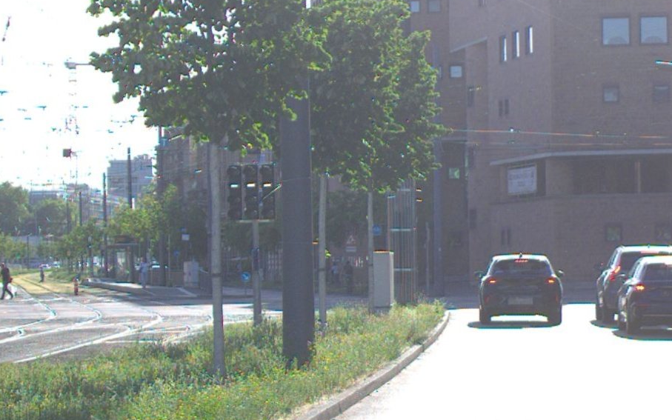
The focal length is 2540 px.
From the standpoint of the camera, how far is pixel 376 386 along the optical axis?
2625 cm

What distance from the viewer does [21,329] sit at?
44445 mm

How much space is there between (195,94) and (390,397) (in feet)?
12.3

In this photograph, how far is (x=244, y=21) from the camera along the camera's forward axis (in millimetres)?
25082

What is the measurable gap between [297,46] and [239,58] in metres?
0.77

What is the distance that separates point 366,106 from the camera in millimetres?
36415

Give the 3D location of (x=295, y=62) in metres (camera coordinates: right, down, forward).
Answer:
(-0.40, -1.45, 25.29)

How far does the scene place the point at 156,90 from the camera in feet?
82.0

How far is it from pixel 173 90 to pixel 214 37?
0.95 metres

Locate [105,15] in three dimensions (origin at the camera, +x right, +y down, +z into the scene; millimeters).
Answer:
(-2329, -1955, 25764)

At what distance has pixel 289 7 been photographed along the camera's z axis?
25.0 metres

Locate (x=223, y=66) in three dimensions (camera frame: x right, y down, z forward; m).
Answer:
(-1.13, -1.43, 25.58)

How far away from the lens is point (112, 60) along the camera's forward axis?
82.5ft

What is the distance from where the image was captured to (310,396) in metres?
22.9

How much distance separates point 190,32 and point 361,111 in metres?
11.2

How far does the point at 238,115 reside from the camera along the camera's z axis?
25368 mm
